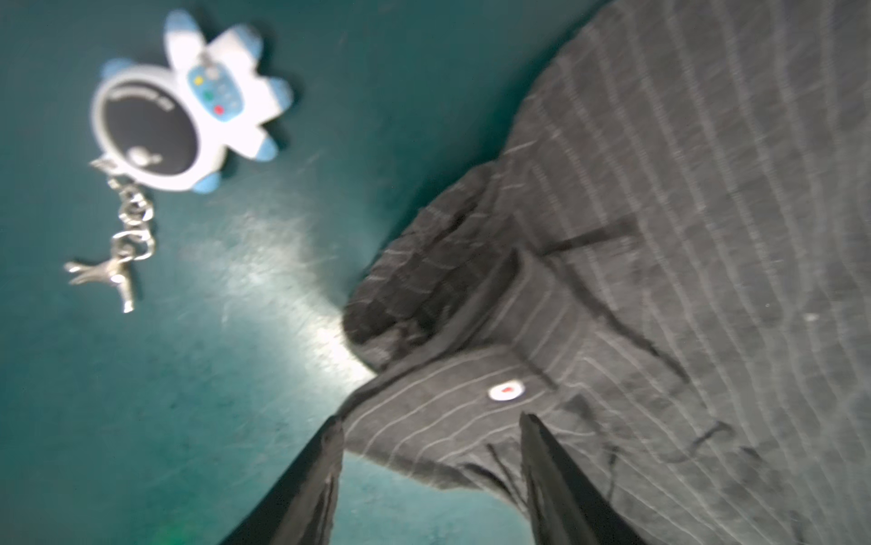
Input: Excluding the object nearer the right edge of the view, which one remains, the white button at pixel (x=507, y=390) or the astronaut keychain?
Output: the astronaut keychain
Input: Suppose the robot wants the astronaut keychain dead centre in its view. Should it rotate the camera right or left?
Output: left
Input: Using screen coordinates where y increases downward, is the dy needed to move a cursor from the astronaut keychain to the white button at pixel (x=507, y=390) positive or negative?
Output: positive
